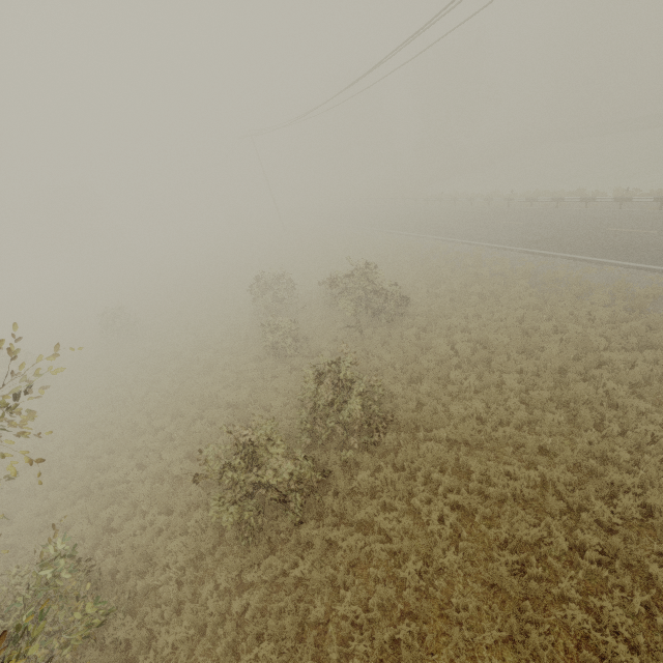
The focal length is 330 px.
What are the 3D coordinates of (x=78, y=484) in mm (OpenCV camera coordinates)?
(-9408, 5675, 12312)

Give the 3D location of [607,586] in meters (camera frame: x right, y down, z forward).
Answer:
(5.35, 4.95, 6.42)

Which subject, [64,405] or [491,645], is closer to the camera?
[491,645]

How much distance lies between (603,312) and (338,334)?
1077cm

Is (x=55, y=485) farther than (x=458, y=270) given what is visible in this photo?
No

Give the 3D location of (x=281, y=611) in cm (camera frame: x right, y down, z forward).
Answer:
(-114, 638, 755)

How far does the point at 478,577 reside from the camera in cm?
710

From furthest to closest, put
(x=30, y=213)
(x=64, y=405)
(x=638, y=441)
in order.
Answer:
(x=30, y=213) > (x=64, y=405) > (x=638, y=441)

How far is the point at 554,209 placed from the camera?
23891mm

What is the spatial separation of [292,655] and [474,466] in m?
5.94

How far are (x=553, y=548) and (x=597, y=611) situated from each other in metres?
1.14

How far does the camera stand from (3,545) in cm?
1120

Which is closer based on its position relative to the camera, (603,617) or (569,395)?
(603,617)

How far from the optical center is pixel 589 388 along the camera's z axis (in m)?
9.84

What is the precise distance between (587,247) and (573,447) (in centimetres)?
1395

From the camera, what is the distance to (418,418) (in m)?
11.0

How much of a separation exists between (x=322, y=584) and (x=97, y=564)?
6.95 meters

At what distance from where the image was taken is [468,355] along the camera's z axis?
1290cm

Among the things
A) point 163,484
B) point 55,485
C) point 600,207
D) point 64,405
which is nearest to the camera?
point 163,484

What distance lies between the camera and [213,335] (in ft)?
69.4
